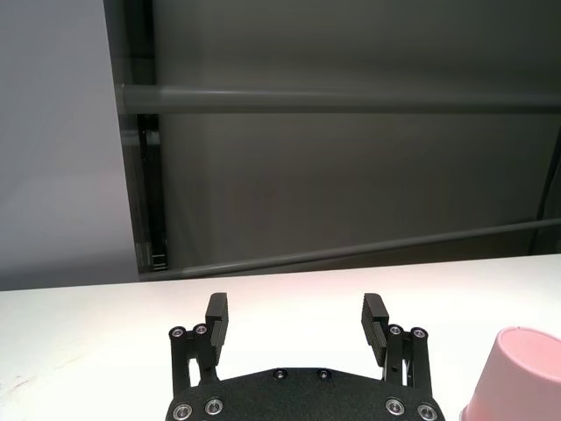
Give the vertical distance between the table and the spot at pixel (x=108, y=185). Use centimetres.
11.5 centimetres
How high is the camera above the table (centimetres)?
24.7 centimetres
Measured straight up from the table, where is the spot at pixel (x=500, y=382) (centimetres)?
6.9 centimetres
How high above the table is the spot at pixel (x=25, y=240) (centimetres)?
4.6 centimetres
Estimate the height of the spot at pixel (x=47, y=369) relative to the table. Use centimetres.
0.0 centimetres
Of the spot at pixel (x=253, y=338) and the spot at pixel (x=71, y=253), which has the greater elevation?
the spot at pixel (x=71, y=253)
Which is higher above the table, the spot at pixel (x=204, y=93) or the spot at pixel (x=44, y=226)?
the spot at pixel (x=204, y=93)
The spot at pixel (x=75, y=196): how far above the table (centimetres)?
10.2 centimetres
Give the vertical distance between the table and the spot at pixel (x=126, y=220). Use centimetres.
6.4 centimetres
